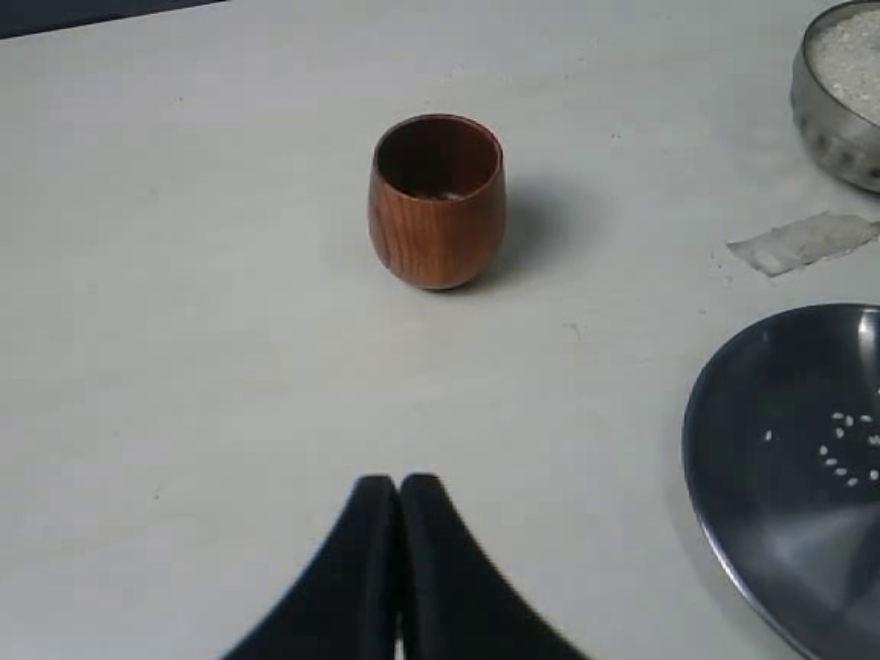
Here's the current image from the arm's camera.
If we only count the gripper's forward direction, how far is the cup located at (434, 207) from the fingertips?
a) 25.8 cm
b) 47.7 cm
a
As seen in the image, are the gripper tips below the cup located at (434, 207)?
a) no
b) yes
b
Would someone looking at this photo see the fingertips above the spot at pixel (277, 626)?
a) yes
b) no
a
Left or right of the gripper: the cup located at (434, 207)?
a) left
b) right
b
